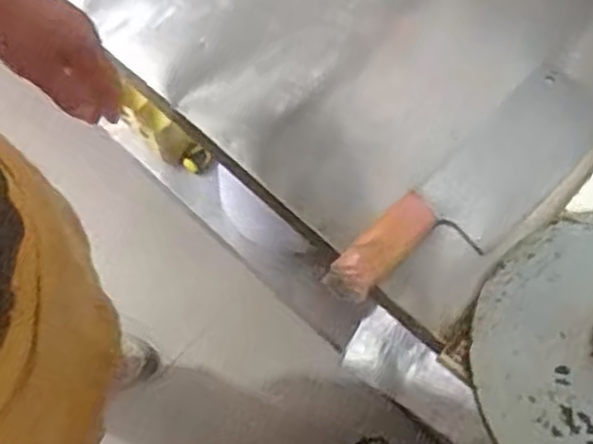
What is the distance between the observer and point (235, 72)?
671 millimetres

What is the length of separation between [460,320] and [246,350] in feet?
2.53

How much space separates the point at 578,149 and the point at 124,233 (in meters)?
0.88

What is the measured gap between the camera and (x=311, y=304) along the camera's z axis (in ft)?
3.76

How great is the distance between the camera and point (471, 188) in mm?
621

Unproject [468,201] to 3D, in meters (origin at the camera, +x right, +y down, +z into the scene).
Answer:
(0.139, -0.017, 0.615)

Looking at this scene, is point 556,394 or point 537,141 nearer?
point 556,394

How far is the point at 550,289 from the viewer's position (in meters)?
0.56

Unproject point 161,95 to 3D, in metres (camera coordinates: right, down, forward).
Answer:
(-0.117, -0.109, 0.651)

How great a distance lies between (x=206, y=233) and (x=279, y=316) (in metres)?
0.18

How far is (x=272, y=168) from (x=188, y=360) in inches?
30.40

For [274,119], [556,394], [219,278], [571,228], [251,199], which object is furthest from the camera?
[219,278]

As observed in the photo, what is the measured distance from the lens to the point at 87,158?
1265 mm

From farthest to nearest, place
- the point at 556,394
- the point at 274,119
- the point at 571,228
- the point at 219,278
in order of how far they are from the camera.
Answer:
the point at 219,278 → the point at 274,119 → the point at 571,228 → the point at 556,394

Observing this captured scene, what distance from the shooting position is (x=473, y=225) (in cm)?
60.7

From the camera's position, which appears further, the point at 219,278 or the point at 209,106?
the point at 219,278

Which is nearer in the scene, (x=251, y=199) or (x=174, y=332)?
(x=251, y=199)

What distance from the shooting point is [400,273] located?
0.61m

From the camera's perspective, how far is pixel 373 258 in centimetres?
58.4

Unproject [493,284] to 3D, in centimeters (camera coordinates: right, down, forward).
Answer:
(14.9, 4.7, 57.3)

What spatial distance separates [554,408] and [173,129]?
773 millimetres

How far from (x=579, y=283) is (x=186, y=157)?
738 millimetres

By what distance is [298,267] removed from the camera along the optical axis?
1.15 m
